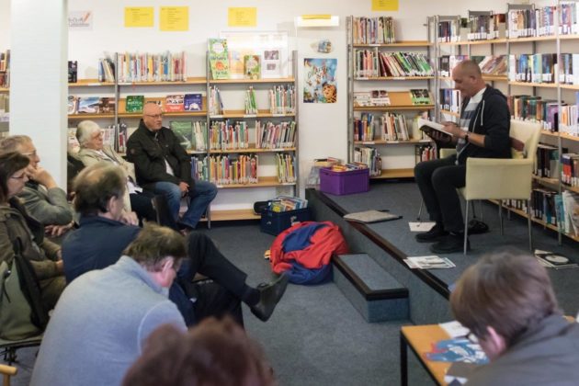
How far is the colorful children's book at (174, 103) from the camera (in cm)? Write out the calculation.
Endpoints: (164, 104), (184, 104)
True size ≈ 21.6 cm
Size in pixels = 184 - 164 = 20 px
Focal length ≈ 660 px
Depth = focal length · true size / size in pixels = 660 · 21.6 / 20 = 712.8 cm
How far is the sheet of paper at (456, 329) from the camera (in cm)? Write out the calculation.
Endpoints: (438, 324), (469, 332)
True size ≈ 12.2 cm
Size in pixels = √((469 - 438)² + (332 - 324)²) = 32 px
Depth = focal length · true size / size in pixels = 660 · 12.2 / 32 = 251.6 cm
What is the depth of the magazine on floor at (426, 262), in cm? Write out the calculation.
Endpoints: (405, 263), (452, 261)
True size ≈ 31.6 cm
Size in pixels = √((452 - 405)² + (263 - 261)²) = 47 px
Depth = focal length · true size / size in pixels = 660 · 31.6 / 47 = 443.7 cm
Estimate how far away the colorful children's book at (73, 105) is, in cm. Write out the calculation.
Endpoints: (72, 95), (72, 114)
True size ≈ 19.9 cm
Size in pixels = 114 - 95 = 19 px
Depth = focal length · true size / size in pixels = 660 · 19.9 / 19 = 691.3 cm
